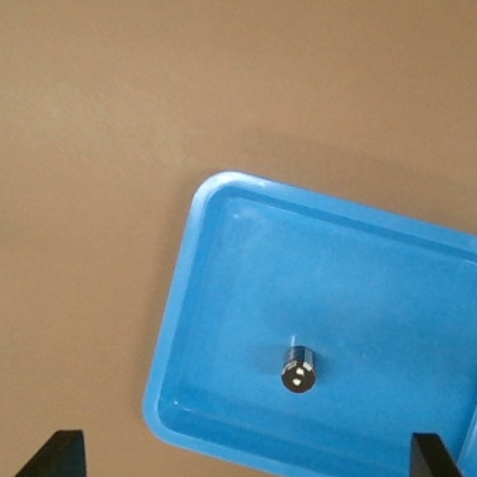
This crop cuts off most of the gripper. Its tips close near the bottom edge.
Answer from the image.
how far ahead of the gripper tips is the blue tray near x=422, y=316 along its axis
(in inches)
14.0 in

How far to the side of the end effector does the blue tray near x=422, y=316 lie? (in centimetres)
14.2 cm right

